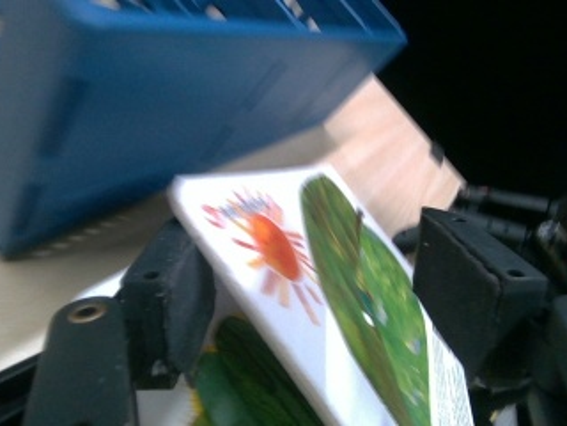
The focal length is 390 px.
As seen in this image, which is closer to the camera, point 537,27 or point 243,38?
point 243,38

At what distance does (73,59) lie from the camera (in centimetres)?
6.8

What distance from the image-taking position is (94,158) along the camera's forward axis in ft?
0.34

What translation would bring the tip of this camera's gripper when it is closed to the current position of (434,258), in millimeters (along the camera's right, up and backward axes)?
(26, -3, 27)

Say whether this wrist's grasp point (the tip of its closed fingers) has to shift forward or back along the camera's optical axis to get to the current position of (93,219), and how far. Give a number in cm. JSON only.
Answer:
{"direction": "forward", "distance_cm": 2.7}

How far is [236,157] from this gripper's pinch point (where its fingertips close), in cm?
10.9

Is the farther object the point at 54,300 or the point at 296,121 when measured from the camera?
the point at 296,121

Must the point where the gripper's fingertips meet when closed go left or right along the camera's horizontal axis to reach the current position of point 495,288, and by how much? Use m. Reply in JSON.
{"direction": "right", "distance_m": 0.029}

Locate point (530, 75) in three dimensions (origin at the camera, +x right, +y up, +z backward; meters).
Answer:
(0.432, 0.240, -0.673)

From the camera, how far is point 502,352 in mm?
69

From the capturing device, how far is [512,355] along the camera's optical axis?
69 millimetres

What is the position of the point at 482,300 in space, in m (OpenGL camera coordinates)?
(0.037, -0.016, -0.071)

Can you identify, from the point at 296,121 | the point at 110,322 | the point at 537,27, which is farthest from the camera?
the point at 537,27

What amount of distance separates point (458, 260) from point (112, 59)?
8.0 centimetres

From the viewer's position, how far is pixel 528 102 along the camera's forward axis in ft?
2.23

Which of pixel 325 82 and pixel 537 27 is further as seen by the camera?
pixel 537 27

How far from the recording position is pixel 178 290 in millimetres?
71

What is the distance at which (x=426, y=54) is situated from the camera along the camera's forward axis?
744 mm

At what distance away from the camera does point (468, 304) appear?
0.07 m

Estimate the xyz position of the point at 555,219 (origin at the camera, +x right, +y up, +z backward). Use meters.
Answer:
(0.158, -0.004, -0.224)

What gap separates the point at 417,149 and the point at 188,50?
419mm

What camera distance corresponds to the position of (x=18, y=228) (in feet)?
0.35

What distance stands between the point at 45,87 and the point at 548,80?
801 mm

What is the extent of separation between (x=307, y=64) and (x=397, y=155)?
27.2 centimetres

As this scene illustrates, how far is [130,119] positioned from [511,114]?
30.03 inches

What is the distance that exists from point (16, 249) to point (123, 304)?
0.07 m

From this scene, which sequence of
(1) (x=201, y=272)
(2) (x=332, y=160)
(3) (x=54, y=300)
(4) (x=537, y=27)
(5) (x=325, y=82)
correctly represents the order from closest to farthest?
(1) (x=201, y=272) → (3) (x=54, y=300) → (5) (x=325, y=82) → (2) (x=332, y=160) → (4) (x=537, y=27)
